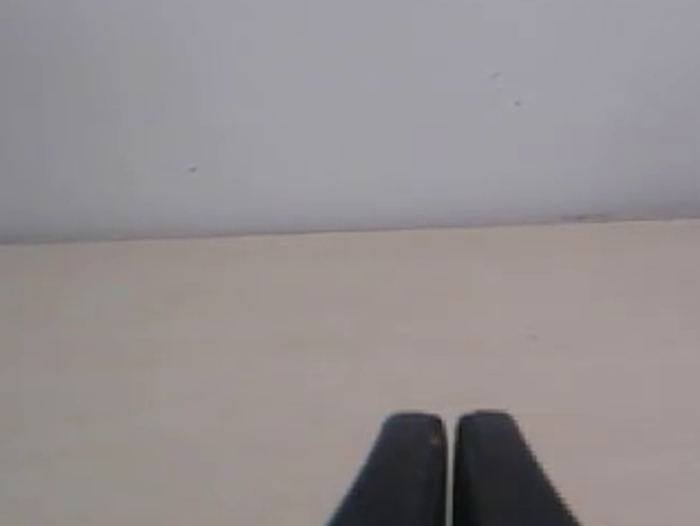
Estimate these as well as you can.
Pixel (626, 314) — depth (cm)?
58.6 cm
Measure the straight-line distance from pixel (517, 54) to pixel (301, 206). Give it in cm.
17.2 cm
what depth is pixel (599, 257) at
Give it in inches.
25.6 in
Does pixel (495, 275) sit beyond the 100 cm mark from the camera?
no
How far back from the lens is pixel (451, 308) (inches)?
23.9 in
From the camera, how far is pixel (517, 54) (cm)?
64.5 cm
